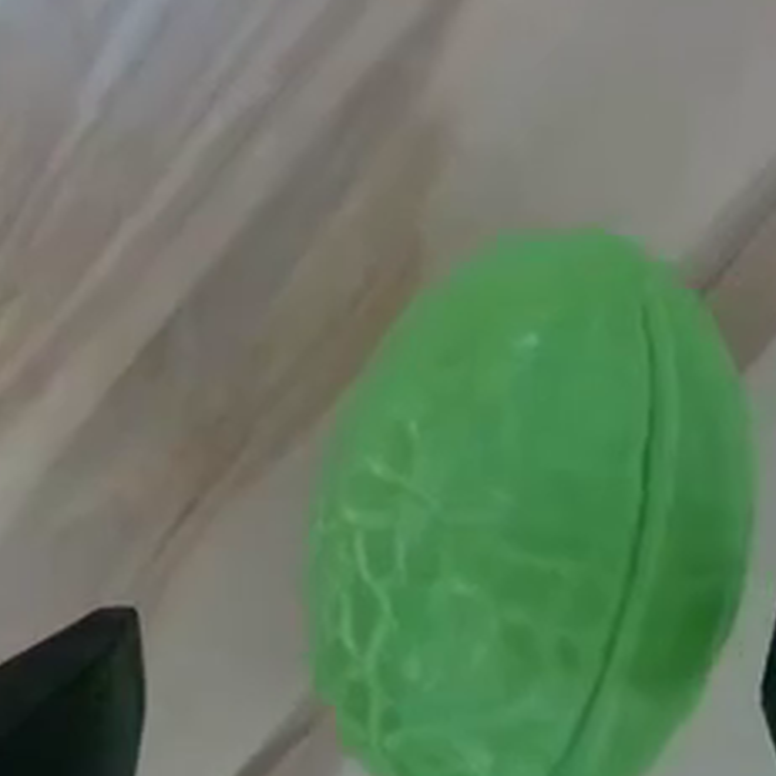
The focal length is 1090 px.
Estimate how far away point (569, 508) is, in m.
0.10
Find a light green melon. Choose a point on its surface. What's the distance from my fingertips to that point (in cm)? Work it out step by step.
Where the fingertips would meet: at (448, 652), depth ~ 11.0 cm
Light green melon: at (532, 539), depth ~ 10.5 cm
Ahead = object depth - fingertip depth = 10.5 - 11.0 = -0.5 cm
Right of the fingertips ~ 0.8 cm
Down from the fingertips ~ -1.2 cm
Distance = sqrt(ahead**2 + right**2 + down**2) = sqrt((-0.5)**2 + 0.8**2 + (-1.2)**2) = 1.5 cm
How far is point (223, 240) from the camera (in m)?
0.14
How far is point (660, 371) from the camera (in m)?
0.11
